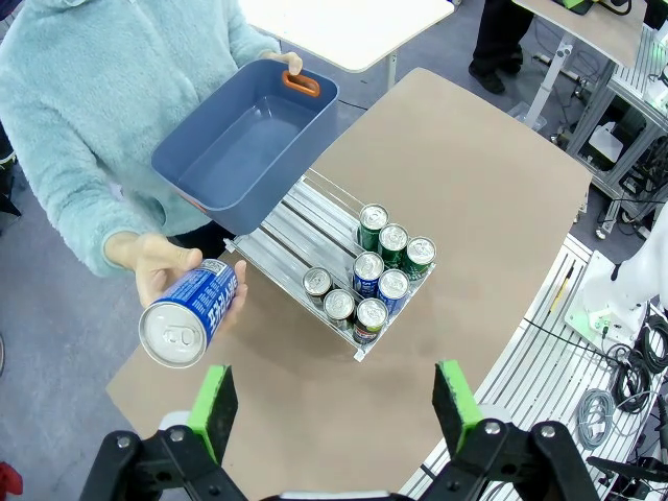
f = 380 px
- Need the closer of the point at (x=60, y=331) and the point at (x=595, y=22) to the camera. Tell me briefly.
- It looks like the point at (x=595, y=22) is nearer.
- Need the closer of the point at (x=488, y=43) and the point at (x=535, y=28) to the camera. Tell me briefly.
- It looks like the point at (x=488, y=43) is nearer.
- Need the closer of the point at (x=22, y=121) and the point at (x=255, y=425) to the camera. Tell me briefly.
- It looks like the point at (x=22, y=121) is nearer.
- what depth is the point at (x=234, y=175) at
Tell me briefly.
- I'd estimate 60.6cm.
- Please give distance of the point at (x=255, y=425) from the point at (x=535, y=28). Tell me briefly.
- It's about 338.4cm.
- Measure the point at (x=22, y=121) to the point at (x=60, y=331), straight line. Tell me briefly.
- My estimate is 171.7cm.
